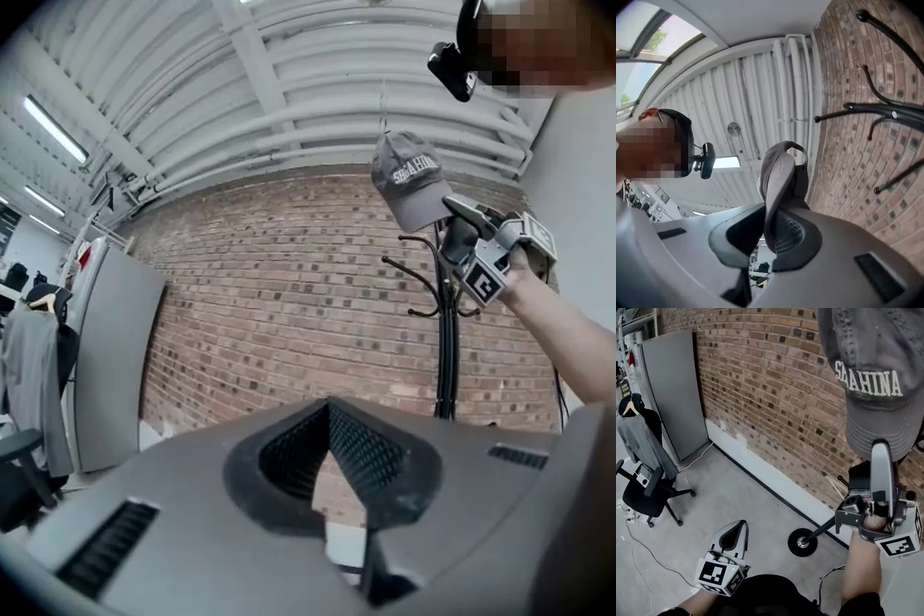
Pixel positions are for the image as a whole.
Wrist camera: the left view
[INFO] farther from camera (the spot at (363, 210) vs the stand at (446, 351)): spot at (363, 210)
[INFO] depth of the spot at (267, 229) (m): 1.129
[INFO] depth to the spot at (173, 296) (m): 1.215
